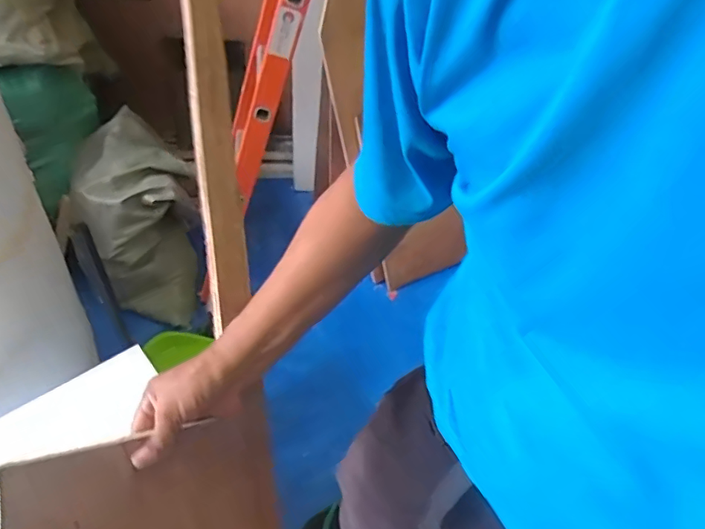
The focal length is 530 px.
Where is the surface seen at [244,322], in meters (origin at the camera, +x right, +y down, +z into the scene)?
(-0.105, 0.056, 0.511)

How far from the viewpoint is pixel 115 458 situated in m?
0.481

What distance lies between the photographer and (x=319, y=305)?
0.516 meters

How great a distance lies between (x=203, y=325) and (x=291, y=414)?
410 mm

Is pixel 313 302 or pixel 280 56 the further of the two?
pixel 280 56

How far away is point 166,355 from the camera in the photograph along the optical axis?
1.522 m

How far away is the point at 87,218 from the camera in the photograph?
4.546 ft

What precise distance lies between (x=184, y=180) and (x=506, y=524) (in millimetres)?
1440

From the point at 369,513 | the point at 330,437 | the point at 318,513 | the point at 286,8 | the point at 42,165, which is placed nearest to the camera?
the point at 369,513

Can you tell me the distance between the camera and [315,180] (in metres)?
1.979

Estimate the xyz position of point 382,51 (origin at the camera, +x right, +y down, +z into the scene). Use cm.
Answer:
(1.7, -11.9, 29.5)

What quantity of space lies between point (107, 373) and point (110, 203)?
0.529 m

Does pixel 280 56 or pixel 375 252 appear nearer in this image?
pixel 375 252

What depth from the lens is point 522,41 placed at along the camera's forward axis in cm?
21.3

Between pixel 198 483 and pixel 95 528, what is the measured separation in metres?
0.095

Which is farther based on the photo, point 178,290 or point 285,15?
point 178,290

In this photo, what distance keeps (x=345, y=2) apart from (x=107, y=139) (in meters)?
0.805

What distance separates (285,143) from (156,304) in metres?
0.846

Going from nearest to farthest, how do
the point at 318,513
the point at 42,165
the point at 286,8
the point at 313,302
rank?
the point at 313,302, the point at 286,8, the point at 318,513, the point at 42,165

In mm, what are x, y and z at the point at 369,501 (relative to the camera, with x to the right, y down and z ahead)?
(21, 304, 673)

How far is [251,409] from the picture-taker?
557mm

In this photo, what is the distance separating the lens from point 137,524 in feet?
1.593

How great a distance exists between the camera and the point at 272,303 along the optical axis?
0.510 m
